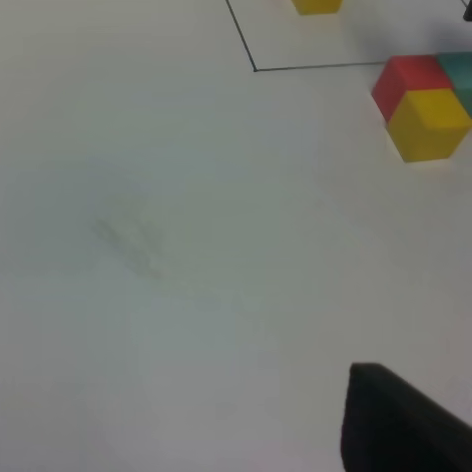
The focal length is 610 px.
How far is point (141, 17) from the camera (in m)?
0.496
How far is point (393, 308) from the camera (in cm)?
37.1
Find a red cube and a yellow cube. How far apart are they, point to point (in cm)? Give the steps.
Red cube: at (406, 73), depth ≈ 44.1 cm
Yellow cube: at (428, 125), depth ≈ 42.0 cm
Gap across the image ≈ 4.2 cm
Depth gap = 44.1 - 42.0 = 2.1 cm
Straight-line distance = sqrt(gap across the image^2 + depth gap^2) = sqrt(4.2^2 + 2.1^2) = 4.7 cm
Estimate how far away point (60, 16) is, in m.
0.487
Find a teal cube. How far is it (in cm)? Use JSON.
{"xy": [455, 63], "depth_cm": 44.8}
